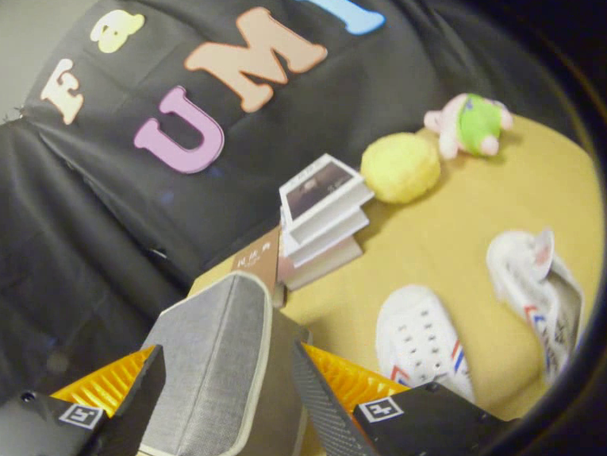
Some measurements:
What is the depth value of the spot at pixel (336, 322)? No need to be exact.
Approximately 38 centimeters.
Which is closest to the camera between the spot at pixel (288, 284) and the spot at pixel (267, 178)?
The spot at pixel (288, 284).
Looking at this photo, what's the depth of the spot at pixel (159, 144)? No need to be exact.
Approximately 76 centimeters.
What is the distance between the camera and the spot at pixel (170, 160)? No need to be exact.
Approximately 80 centimeters.
